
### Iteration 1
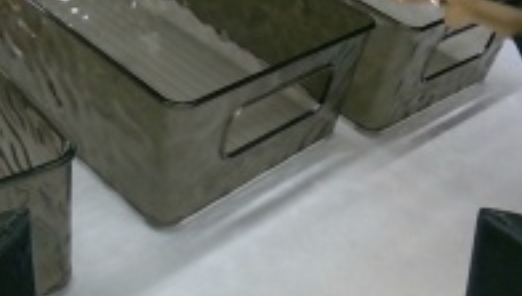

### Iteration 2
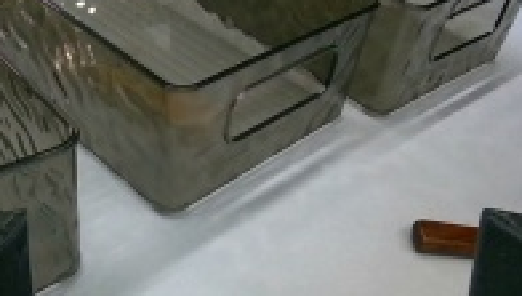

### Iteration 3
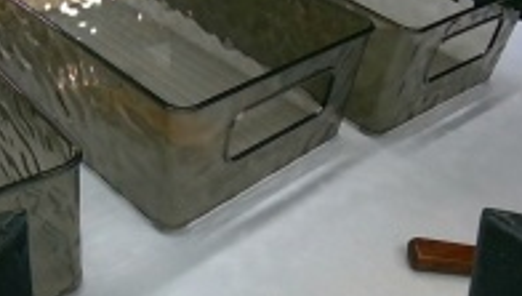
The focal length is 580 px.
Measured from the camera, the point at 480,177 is 37 centimeters away.
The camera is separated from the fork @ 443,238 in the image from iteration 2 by 29 centimeters.
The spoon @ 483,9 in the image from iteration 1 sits 29 centimeters from the camera.
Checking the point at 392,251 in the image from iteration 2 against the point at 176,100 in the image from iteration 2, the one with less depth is the point at 176,100 in the image from iteration 2.
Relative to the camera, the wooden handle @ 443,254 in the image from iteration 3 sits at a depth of 30 centimeters.
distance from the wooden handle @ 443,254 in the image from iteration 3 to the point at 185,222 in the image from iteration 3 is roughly 13 centimeters
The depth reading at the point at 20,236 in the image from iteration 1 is 8 centimeters.
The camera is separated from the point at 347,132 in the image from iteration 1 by 38 centimeters.
